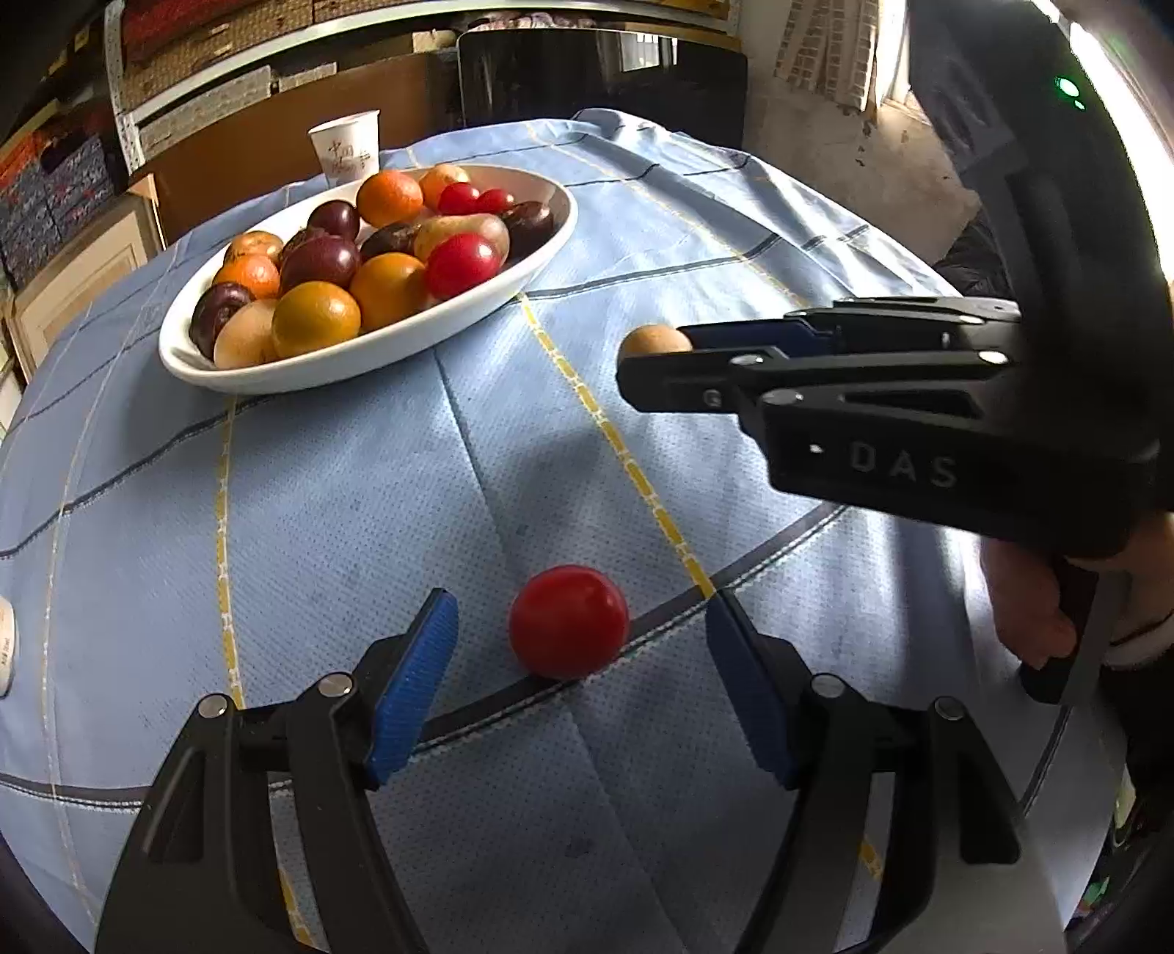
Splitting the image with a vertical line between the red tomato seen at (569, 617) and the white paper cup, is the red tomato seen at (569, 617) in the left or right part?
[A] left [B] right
[B]
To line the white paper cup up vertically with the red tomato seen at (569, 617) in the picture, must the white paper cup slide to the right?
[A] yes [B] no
[A]
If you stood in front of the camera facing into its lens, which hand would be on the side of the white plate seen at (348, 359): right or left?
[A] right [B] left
[A]
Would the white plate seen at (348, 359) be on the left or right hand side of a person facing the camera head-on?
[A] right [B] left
[A]
